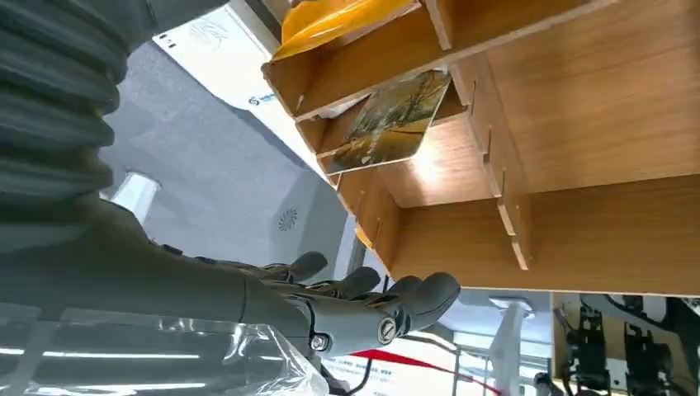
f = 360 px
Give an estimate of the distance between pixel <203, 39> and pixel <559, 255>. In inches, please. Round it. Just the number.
10
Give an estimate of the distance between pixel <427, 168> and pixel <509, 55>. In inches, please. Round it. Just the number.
4
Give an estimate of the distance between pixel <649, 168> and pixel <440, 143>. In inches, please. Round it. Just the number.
4
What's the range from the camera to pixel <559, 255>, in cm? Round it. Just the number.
19
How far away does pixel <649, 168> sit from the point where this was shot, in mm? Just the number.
186
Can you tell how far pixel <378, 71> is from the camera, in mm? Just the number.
172
